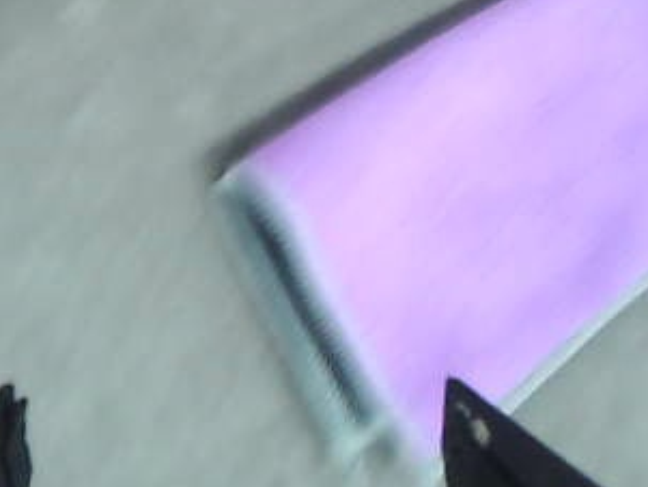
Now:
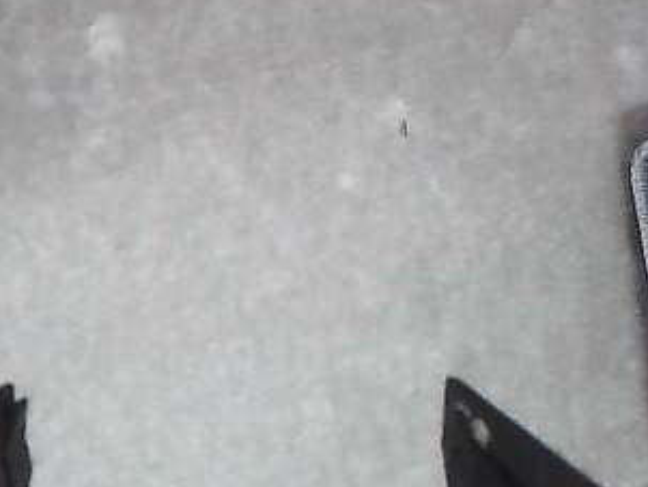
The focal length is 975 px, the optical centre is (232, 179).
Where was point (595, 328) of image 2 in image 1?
[217, 351]
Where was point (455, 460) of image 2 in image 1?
on the gripper
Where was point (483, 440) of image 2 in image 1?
on the gripper
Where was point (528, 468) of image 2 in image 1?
on the gripper
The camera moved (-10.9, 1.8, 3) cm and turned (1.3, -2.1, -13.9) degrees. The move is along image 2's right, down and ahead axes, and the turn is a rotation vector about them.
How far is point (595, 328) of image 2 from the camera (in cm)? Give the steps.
Match in image 1: (217, 351)
Lens distortion: small
Corrected for the turn = (217, 351) rotated by (-1.3, 2.1, 13.9) degrees = (209, 369)
Parallax in x = 209 - 595 = -386 px
Pixels from centre = 209 - 232 = -23 px
Depth = (focal length · move right - pixels from centre · move ahead) / parallax = (975 · (-10.9) - (-23) · 3) / (-386) = (-10627.5 - (-69)) / (-386) = -10558.5 / (-386) = 27.4 cm
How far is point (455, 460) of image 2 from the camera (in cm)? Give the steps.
Match in image 1: it moves with the camera, so can't triangulate
Estimated depth ≈ 11.6 cm
